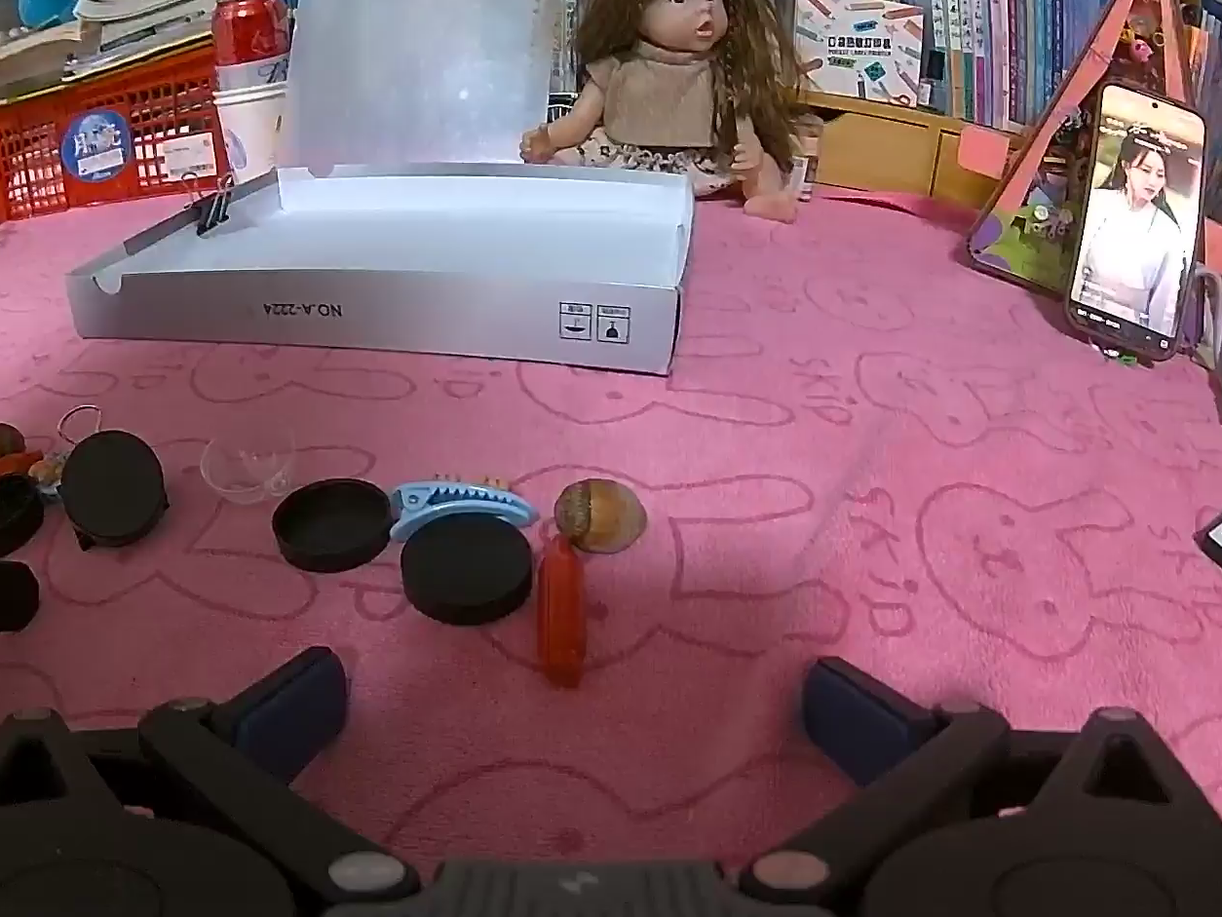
Ignore everything else; how wide is the nut? Use a full sentence.
A gripper closing on the nut needs an opening of about 2.6 centimeters.

quick check: the doll or the phone closer to cam? Use a full sentence.
In the comparison between the doll and the phone, the closer to the camera is the phone.

Out of the red stick and the black lid, which one is the farther away? Use a full sentence.
Between the red stick and the black lid, the object deeper in the scene is the black lid.

